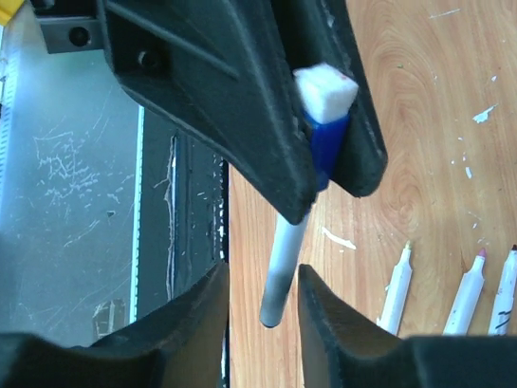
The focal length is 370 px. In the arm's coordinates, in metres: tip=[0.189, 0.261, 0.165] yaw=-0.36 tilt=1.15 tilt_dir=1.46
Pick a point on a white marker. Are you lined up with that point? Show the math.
White marker: at (472, 282)
Spot straight below the gripper: (367, 289)
Offset right in the picture ≈ 0.073 m
Offset up in the picture ≈ 0.003 m
Picture right, in the arm's axes = (cos(yaw), sin(yaw)) = (cos(-0.36), sin(-0.36)) = (0.936, -0.352)
Picture up, in the arm's axes = (-sin(yaw), cos(yaw)) = (0.352, 0.936)
Move = offset right * picture right + offset up * picture up = 0.073 * (0.936, -0.352) + 0.003 * (0.352, 0.936) = (0.069, -0.023) m
Goal = tip + move = (0.189, 0.261) + (0.069, -0.023) = (0.258, 0.238) m
Distance to move = sqrt(0.069^2 + (-0.023)^2) = 0.073 m
Lined up (within 0.02 m)? 0.073 >= 0.02, so no
